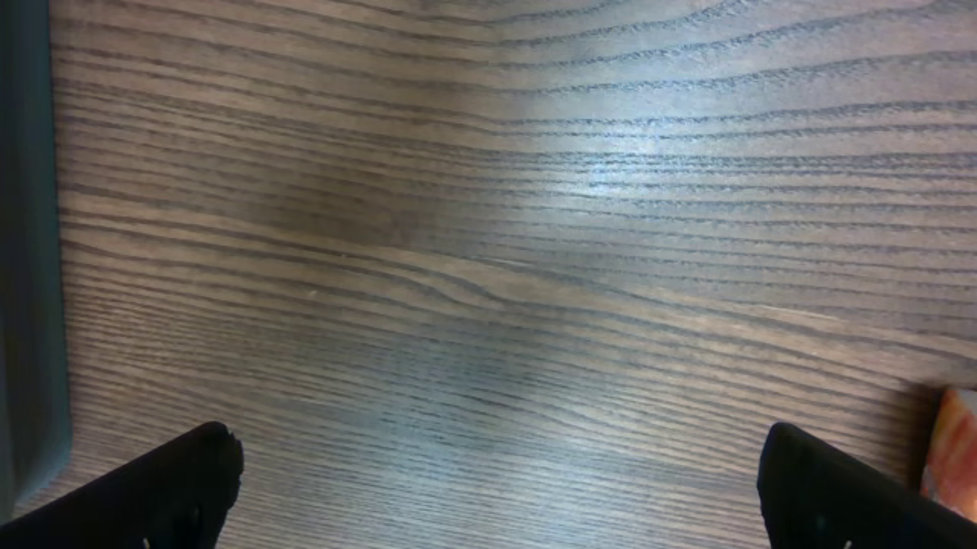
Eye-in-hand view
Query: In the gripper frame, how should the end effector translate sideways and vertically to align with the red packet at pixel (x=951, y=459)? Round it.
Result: Move 18 centimetres to the right and 8 centimetres down.
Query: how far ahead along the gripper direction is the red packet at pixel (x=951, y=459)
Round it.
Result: 7 centimetres more.
